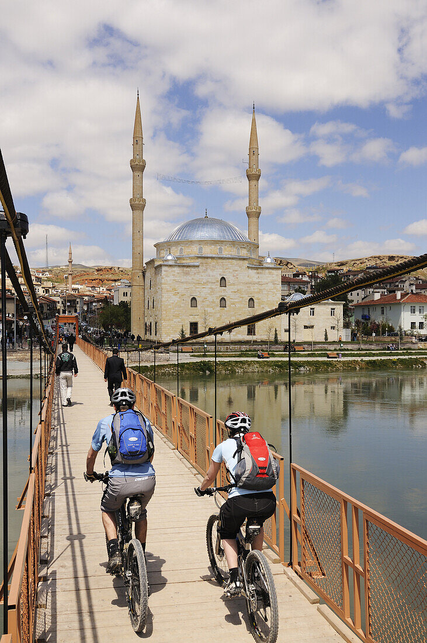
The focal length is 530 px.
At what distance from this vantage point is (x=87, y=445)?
8984mm

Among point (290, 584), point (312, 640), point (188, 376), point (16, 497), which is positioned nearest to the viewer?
point (312, 640)

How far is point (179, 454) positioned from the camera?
8.45m

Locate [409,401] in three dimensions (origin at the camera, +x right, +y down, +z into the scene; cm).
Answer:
(1018, 418, 2762)

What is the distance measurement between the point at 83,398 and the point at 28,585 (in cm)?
1197

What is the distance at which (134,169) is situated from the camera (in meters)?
56.7

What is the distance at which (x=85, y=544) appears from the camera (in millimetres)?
4883

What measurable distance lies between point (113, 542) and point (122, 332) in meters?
63.2

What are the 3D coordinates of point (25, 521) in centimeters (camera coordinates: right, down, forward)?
(-118, 125, 332)

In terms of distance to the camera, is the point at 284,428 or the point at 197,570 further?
the point at 284,428

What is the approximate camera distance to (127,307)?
7612 cm

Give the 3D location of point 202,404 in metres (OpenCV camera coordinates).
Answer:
(-0.55, 4.09, 26.08)

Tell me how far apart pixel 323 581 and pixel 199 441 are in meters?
3.49

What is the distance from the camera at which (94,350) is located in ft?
91.1

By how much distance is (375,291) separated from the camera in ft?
250

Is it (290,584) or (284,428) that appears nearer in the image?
(290,584)

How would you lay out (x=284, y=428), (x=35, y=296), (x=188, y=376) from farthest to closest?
1. (x=188, y=376)
2. (x=284, y=428)
3. (x=35, y=296)

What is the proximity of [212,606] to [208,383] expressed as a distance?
30052 mm

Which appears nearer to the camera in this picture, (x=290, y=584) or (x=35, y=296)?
(x=290, y=584)

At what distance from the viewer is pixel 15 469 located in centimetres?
1360

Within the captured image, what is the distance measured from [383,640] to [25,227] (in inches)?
215

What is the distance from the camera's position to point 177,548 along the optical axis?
15.7 ft

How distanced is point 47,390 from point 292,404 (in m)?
16.8
